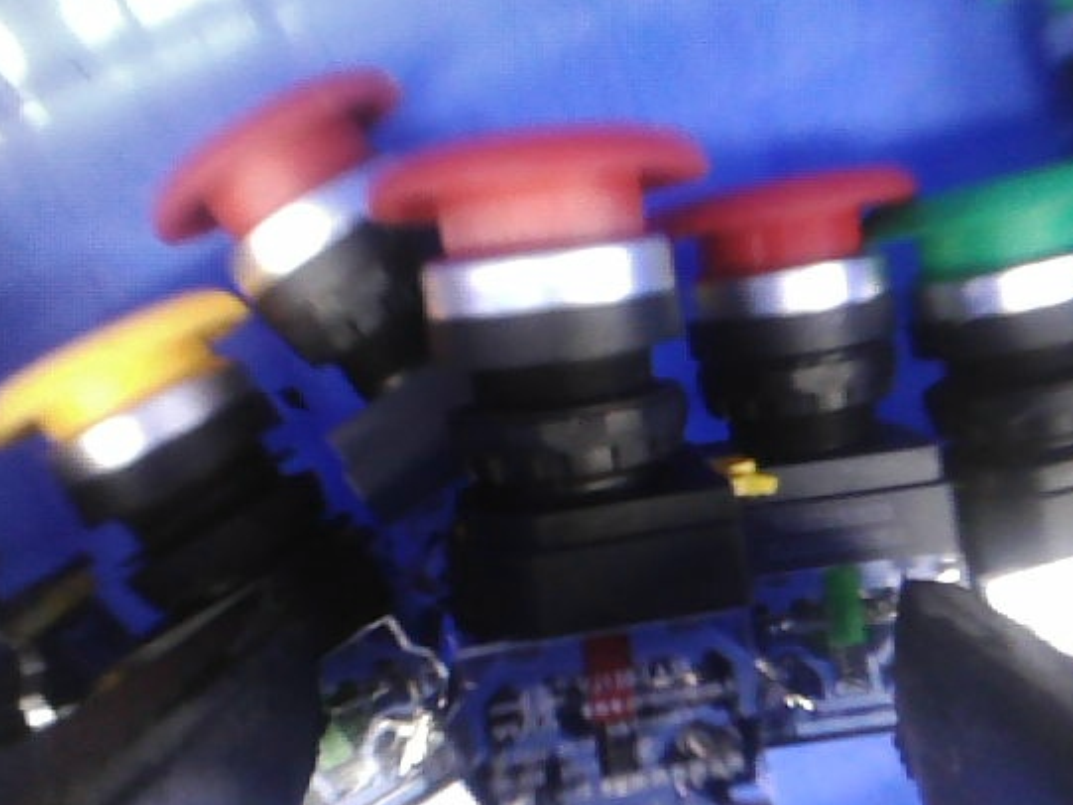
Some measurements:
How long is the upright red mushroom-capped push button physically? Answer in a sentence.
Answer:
Taking its longest dimension, the upright red mushroom-capped push button measures about 0.035 meters.
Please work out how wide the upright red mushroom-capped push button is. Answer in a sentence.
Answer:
Edge to edge, the upright red mushroom-capped push button spans 0.011 meters.
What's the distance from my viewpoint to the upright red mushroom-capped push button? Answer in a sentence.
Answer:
The depth of the upright red mushroom-capped push button is 0.100 meters.
